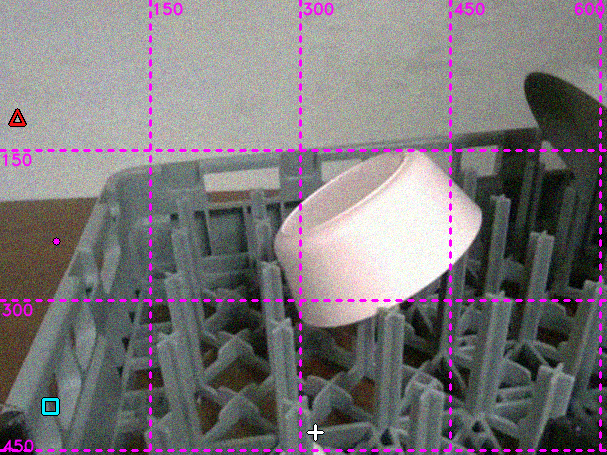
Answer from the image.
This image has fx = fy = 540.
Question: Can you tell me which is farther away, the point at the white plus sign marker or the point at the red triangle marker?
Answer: My answer is the point at the red triangle marker.

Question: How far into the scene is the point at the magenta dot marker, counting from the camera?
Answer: The camera is 55.2 centimetres from the point at the magenta dot marker.

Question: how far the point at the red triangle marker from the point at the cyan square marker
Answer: Straight line: 47.9 centimetres.

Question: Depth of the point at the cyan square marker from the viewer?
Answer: Close to 22.5 centimetres.

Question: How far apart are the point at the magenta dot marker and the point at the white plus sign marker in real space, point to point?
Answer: Approximately 38.8 centimetres.

